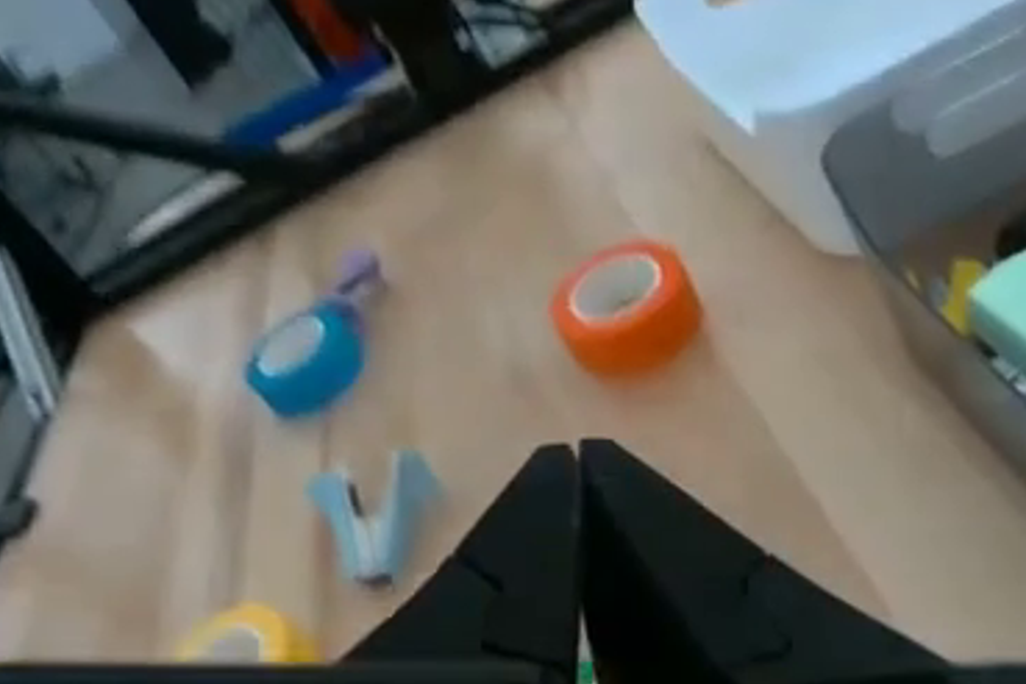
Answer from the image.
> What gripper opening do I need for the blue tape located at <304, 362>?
2.6 inches
